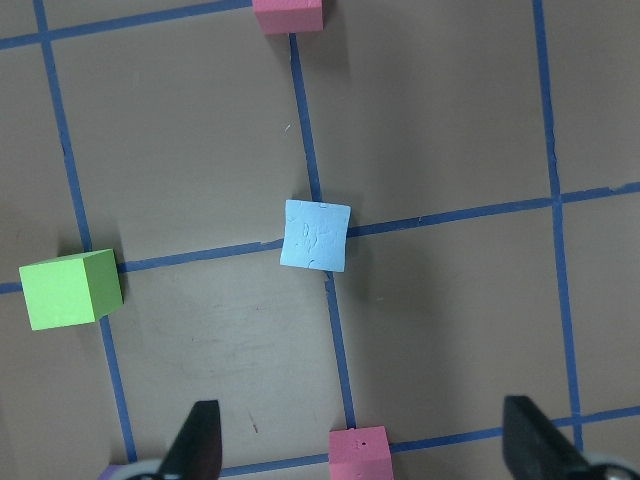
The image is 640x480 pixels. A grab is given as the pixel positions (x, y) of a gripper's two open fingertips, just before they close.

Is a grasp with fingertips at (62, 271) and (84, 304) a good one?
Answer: No

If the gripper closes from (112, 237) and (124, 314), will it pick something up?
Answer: No

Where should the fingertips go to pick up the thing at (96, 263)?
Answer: [[67, 244], [83, 330]]

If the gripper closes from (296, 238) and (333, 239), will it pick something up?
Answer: No

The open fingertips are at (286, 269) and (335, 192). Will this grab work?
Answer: Yes

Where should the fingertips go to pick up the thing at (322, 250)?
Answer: [[275, 229], [355, 237]]

